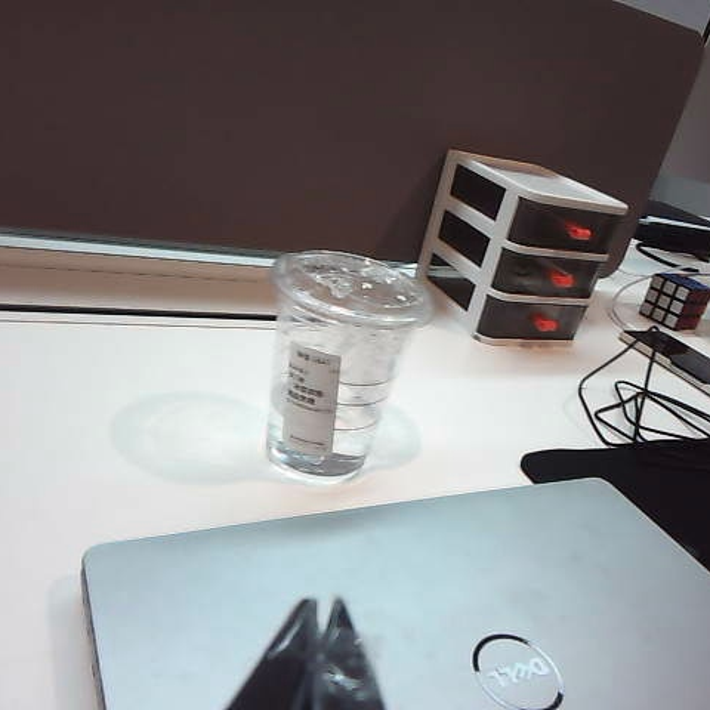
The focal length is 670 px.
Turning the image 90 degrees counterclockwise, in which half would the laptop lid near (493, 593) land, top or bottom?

Top.

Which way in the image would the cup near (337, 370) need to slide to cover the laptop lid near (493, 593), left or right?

Right.

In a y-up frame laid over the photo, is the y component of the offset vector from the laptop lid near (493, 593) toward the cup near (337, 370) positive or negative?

Positive.

